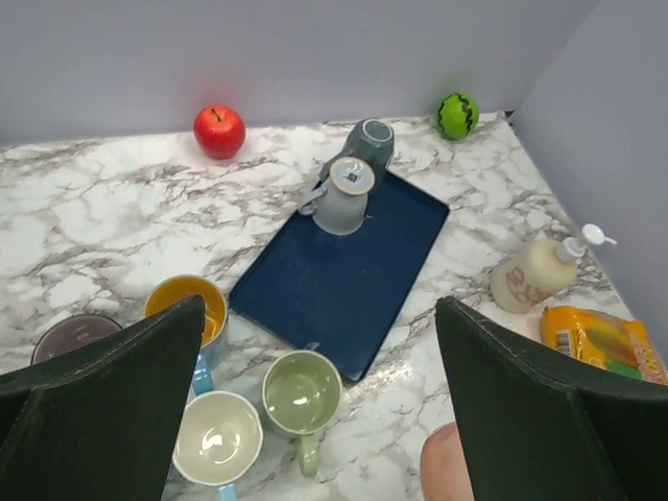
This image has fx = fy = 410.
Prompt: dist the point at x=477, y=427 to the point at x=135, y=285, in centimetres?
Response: I'd say 52.9 centimetres.

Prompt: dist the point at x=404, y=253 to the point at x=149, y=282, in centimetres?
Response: I'd say 37.9 centimetres.

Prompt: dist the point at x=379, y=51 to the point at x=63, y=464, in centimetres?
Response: I'd say 70.9 centimetres.

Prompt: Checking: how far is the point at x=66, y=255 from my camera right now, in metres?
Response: Looks like 0.538 metres.

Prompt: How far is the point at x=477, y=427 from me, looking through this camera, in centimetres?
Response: About 10.8 centimetres from the camera.

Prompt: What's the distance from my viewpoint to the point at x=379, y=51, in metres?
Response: It's roughly 0.665 metres from the lens.

